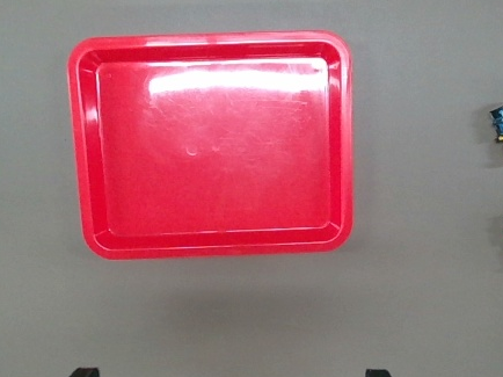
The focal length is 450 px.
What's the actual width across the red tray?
Around 32.8 centimeters.
